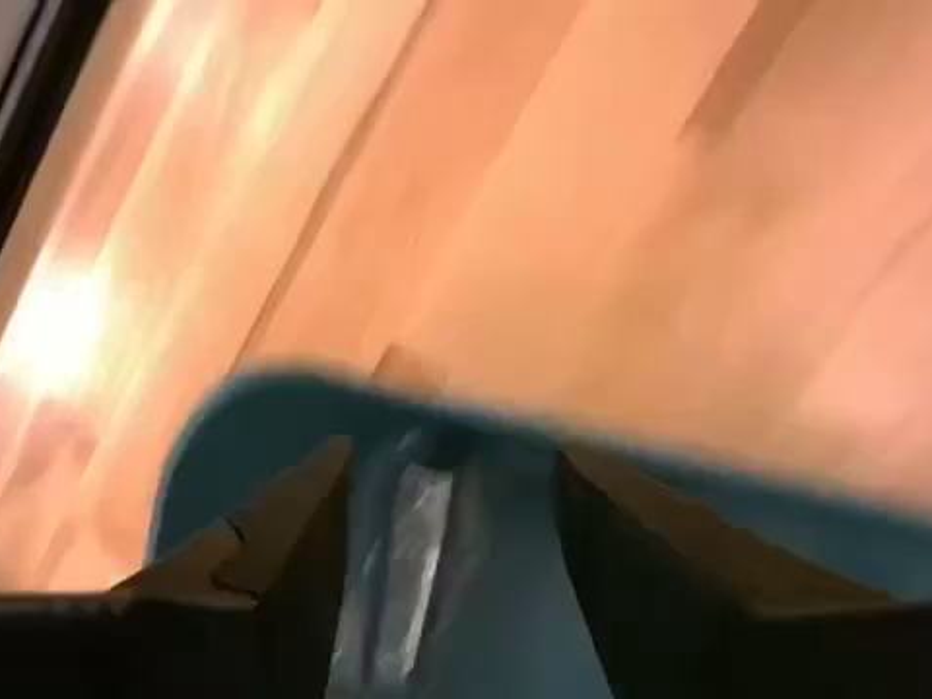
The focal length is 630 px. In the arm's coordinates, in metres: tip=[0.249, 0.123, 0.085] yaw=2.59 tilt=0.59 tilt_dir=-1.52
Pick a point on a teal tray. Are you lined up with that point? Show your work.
Teal tray: at (354, 416)
Spot straight below the gripper: (533, 453)
Error right in the picture ≈ -0.055 m
Error up in the picture ≈ 0.012 m
Picture right, in the arm's axes = (cos(yaw), sin(yaw)) = (cos(2.59), sin(2.59)) = (-0.852, 0.524)
Picture up, in the arm's axes = (-sin(yaw), cos(yaw)) = (-0.524, -0.852)
Move = error right × picture right + error up × picture up = -0.055 × (-0.852, 0.524) + 0.012 × (-0.524, -0.852) = (0.041, -0.039) m
New position = tip + move = (0.249, 0.123) + (0.041, -0.039) = (0.290, 0.084) m
Distance to move = √(0.041² + (-0.039)²) = 0.057 m
Lined up (within 0.02 m)? 0.057 ≥ 0.02, so no
